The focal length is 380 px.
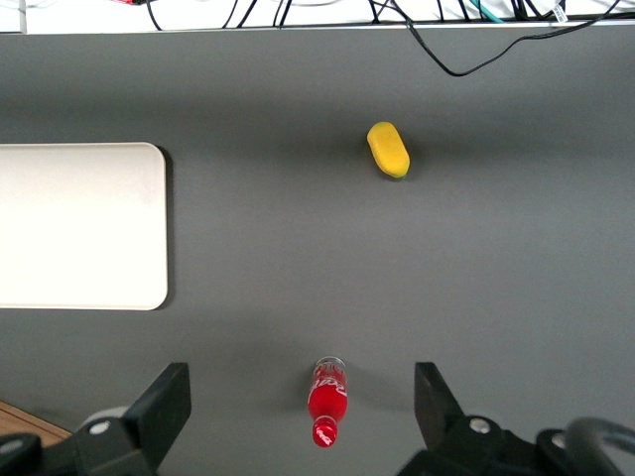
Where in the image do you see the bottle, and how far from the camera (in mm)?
(327, 402), 472 mm

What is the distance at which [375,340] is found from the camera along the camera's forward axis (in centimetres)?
60.4

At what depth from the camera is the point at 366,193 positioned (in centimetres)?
59.4

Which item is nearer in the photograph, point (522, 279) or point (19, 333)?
point (522, 279)

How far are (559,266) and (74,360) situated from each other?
0.80 metres

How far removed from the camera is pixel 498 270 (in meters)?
0.59

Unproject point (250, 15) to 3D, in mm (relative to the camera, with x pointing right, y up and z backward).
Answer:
(-113, 351, -596)

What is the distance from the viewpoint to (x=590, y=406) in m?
0.59

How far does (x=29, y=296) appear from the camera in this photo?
0.63 metres

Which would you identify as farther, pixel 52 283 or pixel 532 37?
pixel 52 283

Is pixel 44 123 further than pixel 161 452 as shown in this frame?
Yes

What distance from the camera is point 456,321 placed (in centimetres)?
59.6

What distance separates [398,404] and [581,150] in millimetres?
485

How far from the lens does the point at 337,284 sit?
60.3 cm

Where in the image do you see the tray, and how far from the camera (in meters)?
(80, 226), 0.619 meters

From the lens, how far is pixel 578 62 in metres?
0.57

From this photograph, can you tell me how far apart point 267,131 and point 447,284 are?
14.53 inches

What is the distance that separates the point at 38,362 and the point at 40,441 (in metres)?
0.69

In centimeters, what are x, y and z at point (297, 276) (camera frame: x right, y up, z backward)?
(-4.0, -6.0, -60.5)
